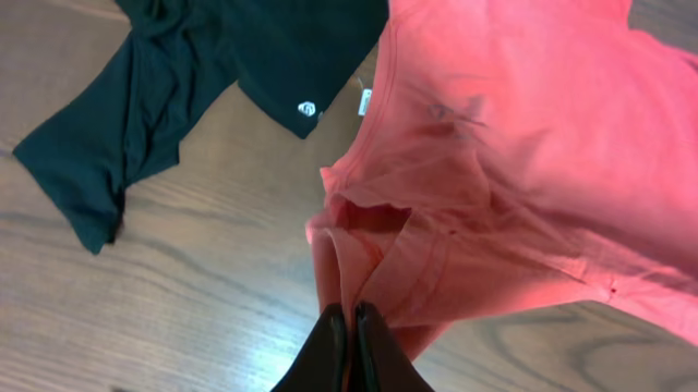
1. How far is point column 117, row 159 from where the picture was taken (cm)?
36.0 cm
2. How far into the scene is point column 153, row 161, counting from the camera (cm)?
38.1 cm
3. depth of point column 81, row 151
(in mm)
360 mm
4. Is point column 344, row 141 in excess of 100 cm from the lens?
No
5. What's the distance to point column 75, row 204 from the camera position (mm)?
362 mm
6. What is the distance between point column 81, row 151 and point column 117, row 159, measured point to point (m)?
0.039 m
